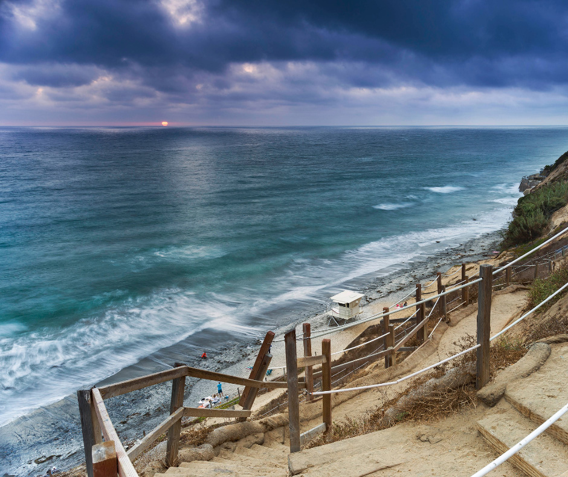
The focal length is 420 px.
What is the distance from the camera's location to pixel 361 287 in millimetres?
27812

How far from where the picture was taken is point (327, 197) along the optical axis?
6184cm

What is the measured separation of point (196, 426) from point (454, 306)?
748 cm

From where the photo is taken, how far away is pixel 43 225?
159 ft

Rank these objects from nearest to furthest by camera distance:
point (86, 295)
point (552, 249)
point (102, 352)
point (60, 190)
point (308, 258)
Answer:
point (552, 249) < point (102, 352) < point (86, 295) < point (308, 258) < point (60, 190)

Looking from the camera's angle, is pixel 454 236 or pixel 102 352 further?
pixel 454 236

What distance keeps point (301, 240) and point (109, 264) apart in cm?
1683

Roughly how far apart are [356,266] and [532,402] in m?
29.0

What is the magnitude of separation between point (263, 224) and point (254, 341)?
82.2ft

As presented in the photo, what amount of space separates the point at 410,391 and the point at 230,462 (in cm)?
232

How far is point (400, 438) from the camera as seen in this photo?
4004 mm

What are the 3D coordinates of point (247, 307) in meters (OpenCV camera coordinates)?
(-2.24, 4.21, 25.86)

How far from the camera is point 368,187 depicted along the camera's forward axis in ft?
233

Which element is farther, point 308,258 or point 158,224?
point 158,224

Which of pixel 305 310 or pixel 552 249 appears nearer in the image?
pixel 552 249

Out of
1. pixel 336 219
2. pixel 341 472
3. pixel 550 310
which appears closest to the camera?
pixel 341 472

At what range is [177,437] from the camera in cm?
470

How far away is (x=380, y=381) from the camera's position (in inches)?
311

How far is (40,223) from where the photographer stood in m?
49.4

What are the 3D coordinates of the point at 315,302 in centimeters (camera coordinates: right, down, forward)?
(194, 391, 2583)

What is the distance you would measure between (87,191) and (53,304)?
49.2m

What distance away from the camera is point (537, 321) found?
6348mm

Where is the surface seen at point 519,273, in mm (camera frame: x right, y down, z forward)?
(7863, 1158, 14047)
